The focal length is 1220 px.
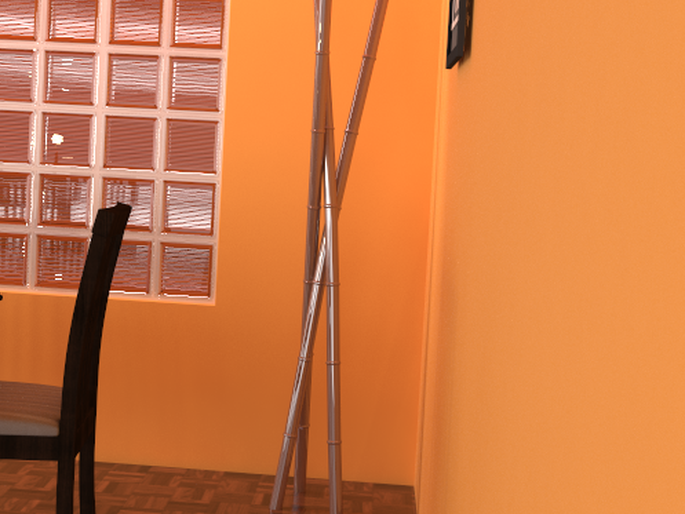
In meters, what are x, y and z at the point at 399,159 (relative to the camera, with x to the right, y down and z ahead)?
(0.16, -0.27, 3.40)

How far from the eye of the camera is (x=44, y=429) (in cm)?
225

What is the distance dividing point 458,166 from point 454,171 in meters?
0.12

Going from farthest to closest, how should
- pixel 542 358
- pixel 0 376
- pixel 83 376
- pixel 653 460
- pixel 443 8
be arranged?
1. pixel 0 376
2. pixel 443 8
3. pixel 83 376
4. pixel 542 358
5. pixel 653 460

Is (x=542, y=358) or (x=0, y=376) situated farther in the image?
(x=0, y=376)

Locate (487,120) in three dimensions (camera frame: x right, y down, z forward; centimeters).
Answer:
(20, -19, 172)

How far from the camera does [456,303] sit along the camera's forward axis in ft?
7.02

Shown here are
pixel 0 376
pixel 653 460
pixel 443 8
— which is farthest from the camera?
pixel 0 376

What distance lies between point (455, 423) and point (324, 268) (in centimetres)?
118

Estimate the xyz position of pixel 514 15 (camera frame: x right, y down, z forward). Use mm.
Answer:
(200, -281, 1426)

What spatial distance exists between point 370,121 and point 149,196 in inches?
26.0

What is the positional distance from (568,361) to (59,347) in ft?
9.00

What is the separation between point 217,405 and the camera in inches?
137

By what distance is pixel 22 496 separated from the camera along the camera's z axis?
3.12 m

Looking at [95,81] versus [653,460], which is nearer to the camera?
[653,460]

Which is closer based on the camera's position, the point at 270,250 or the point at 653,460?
the point at 653,460

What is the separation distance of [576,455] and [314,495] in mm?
2517

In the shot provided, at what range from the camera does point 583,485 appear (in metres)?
0.83

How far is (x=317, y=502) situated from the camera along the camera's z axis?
326 centimetres

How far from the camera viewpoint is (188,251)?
3.46 meters

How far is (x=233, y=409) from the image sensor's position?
11.4 feet

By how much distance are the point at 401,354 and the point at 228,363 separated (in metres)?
0.49

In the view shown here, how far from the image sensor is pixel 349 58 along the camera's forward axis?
11.1 ft
